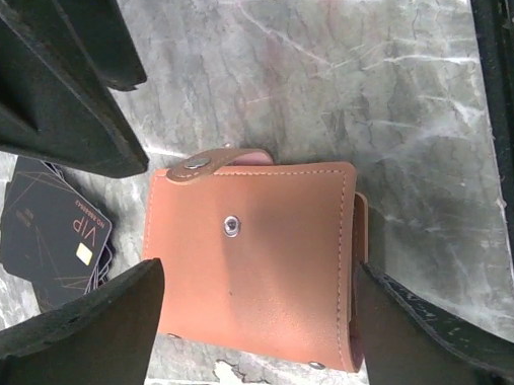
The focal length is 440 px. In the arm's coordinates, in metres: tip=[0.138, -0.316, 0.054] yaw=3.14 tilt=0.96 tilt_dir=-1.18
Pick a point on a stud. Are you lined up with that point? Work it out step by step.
Stud: pixel (230, 227)
Going straight down, the gripper lands at: (285, 263)
Error right in the picture ≈ -0.026 m
Error up in the picture ≈ 0.013 m
Picture right, in the arm's axes = (cos(yaw), sin(yaw)) = (cos(3.14), sin(3.14)) = (-1.000, 0.002)
Picture up, in the arm's axes = (-sin(yaw), cos(yaw)) = (-0.002, -1.000)
Move = error right × picture right + error up × picture up = -0.026 × (-1.000, 0.002) + 0.013 × (-0.002, -1.000) = (0.026, -0.013) m
Target = tip + move = (0.138, -0.316) + (0.026, -0.013) = (0.164, -0.329) m
Distance to move = √(0.026² + (-0.013)²) = 0.029 m
Lined up (within 0.02 m)? 0.029 ≥ 0.02, so no
